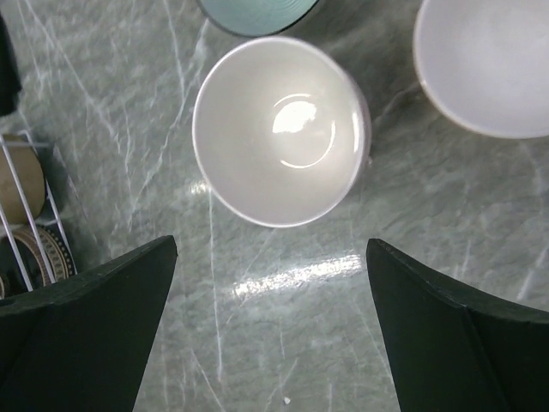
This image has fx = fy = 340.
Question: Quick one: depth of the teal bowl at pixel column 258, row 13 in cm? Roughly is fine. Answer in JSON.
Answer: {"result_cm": 25}

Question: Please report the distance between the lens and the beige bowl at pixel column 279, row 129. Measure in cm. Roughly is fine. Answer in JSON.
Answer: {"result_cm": 26}

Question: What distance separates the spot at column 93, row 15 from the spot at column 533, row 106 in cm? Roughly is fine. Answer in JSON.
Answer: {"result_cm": 40}

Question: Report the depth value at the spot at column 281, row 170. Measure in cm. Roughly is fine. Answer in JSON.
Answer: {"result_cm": 26}

